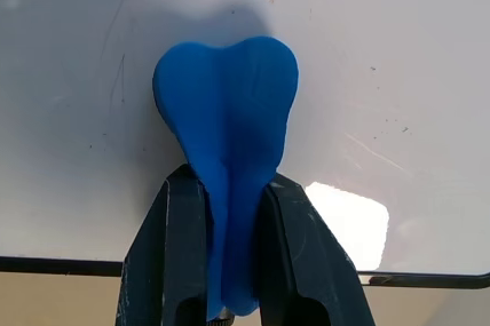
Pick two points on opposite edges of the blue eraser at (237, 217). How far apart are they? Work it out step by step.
Actual size: about 6.8 cm
Endpoints: (223, 48), (245, 313)
Apparent size = sqrt((245 - 223)^2 + (313 - 48)^2) = 266 px
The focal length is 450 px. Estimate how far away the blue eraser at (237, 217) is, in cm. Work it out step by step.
Depth = focal length * actual size / apparent size = 450 * 6.8 / 266 = 11.5 cm
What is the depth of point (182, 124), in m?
0.11
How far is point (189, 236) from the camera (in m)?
0.09
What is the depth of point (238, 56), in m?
0.11
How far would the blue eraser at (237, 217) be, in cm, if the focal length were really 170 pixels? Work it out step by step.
Depth = focal length * actual size / apparent size = 170 * 6.8 / 266 = 4.3 cm
